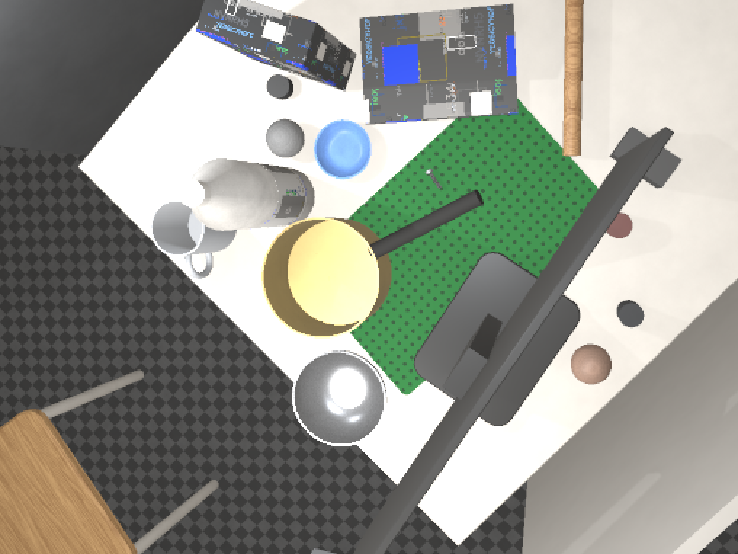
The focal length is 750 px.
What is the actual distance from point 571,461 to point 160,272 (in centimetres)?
126.2

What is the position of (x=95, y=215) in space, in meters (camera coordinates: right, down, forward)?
(-0.778, -0.175, 2.214)

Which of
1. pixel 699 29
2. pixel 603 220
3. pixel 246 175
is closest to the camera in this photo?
pixel 603 220

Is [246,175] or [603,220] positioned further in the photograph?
[246,175]

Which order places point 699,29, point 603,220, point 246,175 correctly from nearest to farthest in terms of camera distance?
point 603,220 < point 246,175 < point 699,29

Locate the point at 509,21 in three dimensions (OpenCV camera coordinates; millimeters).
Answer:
(198, -361, 1045)

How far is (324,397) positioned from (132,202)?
431 mm

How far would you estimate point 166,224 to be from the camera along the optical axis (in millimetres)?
1129

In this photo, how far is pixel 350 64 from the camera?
1.103 m

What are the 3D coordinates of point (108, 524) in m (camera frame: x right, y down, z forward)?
(-0.585, 0.556, 1.763)

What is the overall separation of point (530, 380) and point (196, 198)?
53.9cm

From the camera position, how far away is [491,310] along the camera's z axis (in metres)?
1.090

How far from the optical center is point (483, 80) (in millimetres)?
1062

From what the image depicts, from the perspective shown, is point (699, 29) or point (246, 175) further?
point (699, 29)

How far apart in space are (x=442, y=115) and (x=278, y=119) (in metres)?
0.241

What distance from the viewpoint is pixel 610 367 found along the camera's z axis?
3.385 feet

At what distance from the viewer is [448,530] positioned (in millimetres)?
1149

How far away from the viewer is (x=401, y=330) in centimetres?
113.4

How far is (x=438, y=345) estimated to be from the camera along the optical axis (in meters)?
1.113

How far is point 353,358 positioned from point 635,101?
55.1 centimetres

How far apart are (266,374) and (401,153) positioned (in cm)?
117.0

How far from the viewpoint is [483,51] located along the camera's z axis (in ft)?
3.471
